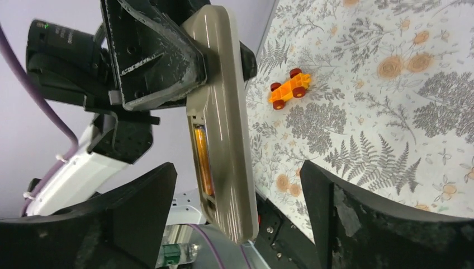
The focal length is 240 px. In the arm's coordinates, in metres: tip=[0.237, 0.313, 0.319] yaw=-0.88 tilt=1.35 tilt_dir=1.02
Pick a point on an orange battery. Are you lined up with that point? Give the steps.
Orange battery: at (199, 131)
Going straight down, the gripper lands at: (237, 167)
Error right in the image ≈ 0.000 m
Error up in the image ≈ 0.018 m
Image right, in the arm's axes = (cos(yaw), sin(yaw)) = (cos(-0.88), sin(-0.88)) = (0.637, -0.771)
Image up, in the arm's axes = (-sin(yaw), cos(yaw)) = (0.771, 0.637)
Move = error right * image right + error up * image up = 0.000 * (0.637, -0.771) + 0.018 * (0.771, 0.637) = (0.014, 0.011) m
Goal = tip + move = (0.237, 0.313) + (0.014, 0.011) = (0.251, 0.324) m
Distance to move = sqrt(0.014^2 + 0.011^2) = 0.018 m
Lined up (within 0.02 m)? 0.018 < 0.02, so yes
